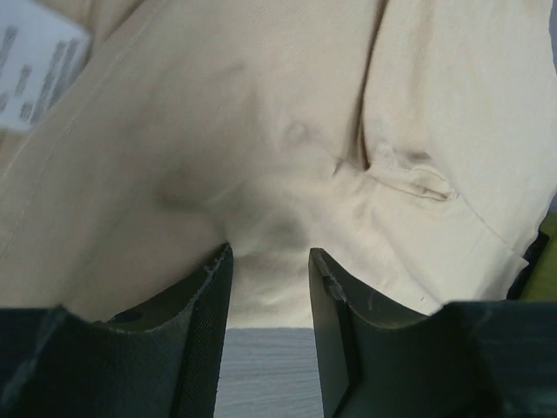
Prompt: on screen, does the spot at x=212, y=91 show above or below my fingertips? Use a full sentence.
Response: In the photo, the spot at x=212, y=91 is above the fingertips.

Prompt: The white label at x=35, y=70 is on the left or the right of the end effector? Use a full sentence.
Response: Aligning the TCP with the white label at x=35, y=70 requires a shift to the left.

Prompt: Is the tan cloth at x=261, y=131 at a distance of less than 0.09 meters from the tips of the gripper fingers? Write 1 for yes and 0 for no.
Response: 1

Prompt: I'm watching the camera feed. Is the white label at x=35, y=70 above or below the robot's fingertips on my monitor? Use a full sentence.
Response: In the photo, the white label at x=35, y=70 is above the robot's fingertips.

